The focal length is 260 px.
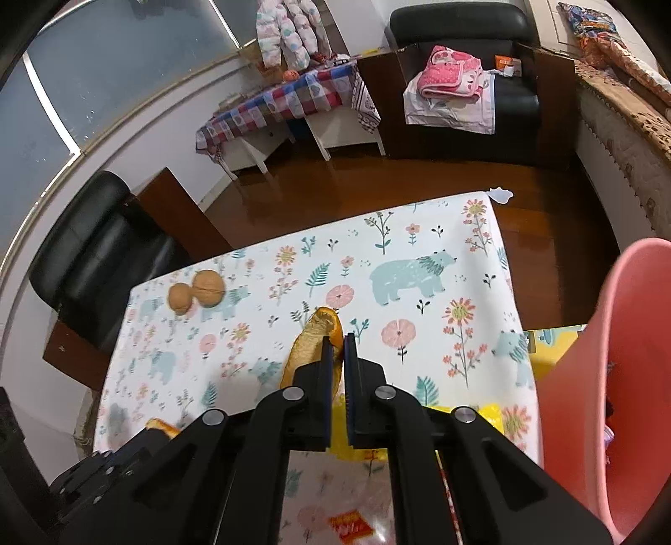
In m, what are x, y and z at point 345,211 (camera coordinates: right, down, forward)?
(0.039, -0.281, 1.092)

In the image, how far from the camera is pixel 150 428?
0.357 feet

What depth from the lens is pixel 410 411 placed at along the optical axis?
0.07m

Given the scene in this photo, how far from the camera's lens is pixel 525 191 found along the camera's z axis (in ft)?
2.52

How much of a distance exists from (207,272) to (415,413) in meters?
0.24

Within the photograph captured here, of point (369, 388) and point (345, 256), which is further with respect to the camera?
point (345, 256)

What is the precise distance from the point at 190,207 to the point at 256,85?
4.193 ft

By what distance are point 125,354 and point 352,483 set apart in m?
0.36

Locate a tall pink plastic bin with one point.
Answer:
(629, 356)

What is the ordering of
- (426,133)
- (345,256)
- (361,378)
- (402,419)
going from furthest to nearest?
(426,133) > (345,256) > (361,378) > (402,419)

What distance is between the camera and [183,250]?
0.91 m

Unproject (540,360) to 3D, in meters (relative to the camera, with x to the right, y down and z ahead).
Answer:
(0.282, 0.116, 0.261)

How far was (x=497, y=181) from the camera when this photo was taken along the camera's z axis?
85.0cm

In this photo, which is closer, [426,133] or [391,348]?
[391,348]

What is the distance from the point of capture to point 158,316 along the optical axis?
0.29m

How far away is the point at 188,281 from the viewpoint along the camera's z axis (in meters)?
0.29

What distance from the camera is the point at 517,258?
655mm

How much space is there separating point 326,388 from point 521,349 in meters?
0.12
